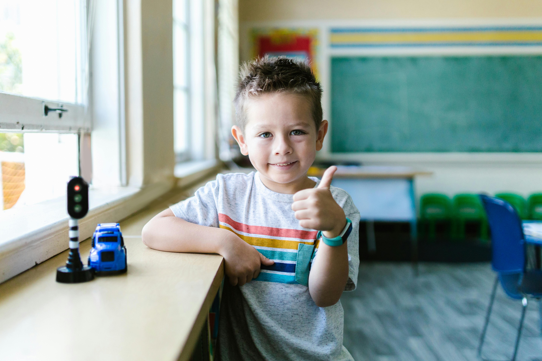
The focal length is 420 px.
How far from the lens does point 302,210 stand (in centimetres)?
76

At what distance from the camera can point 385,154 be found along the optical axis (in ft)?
16.3

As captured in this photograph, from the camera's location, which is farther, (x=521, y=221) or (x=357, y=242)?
(x=521, y=221)

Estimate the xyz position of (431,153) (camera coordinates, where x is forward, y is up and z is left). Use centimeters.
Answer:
(493, 31, -188)

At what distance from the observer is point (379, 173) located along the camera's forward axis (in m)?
3.60

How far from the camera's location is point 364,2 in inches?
193

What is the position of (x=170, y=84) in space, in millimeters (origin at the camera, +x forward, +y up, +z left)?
(1777, 407, 425)

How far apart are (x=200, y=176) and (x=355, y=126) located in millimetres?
2940

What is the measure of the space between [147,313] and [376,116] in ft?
15.4

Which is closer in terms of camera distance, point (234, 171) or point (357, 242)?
point (357, 242)

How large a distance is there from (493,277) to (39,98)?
136 inches

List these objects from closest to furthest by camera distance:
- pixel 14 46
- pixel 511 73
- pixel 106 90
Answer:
pixel 14 46 → pixel 106 90 → pixel 511 73

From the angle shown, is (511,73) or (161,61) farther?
(511,73)

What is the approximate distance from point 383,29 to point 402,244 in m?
2.46

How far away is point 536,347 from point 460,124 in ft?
10.6

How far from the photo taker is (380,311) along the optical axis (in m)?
2.67

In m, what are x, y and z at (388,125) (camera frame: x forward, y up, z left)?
(4.96, 0.65, -1.39)

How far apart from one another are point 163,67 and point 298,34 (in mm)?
3595

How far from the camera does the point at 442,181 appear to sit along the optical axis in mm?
4906

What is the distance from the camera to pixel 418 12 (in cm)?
486

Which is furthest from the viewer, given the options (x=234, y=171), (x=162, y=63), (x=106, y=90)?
(x=234, y=171)

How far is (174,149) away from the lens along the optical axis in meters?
1.93

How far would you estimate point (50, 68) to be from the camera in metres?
1.15
